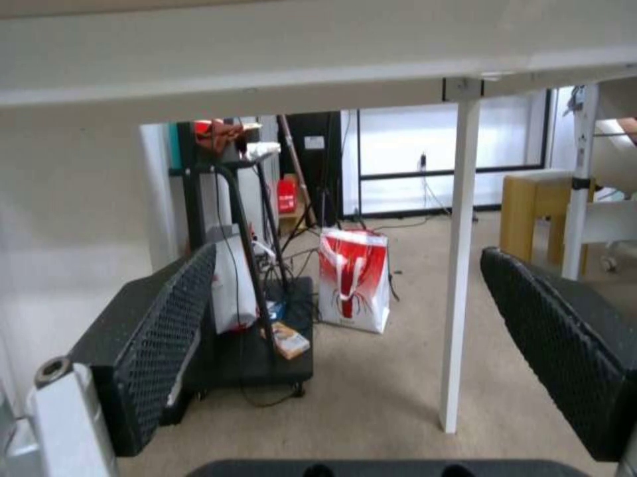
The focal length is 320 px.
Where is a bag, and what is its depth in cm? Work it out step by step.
Location: (352, 272)
Edges: (319, 280), (387, 280)
Size in the image = 387 - 319 = 68 px
Real size ≈ 29.0 cm
Distance = focal length * real size / size in the image = 320 * 29.0 / 68 = 136.5 cm
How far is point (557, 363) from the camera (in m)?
0.09
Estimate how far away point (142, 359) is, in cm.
7.2
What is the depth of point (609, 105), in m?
1.13
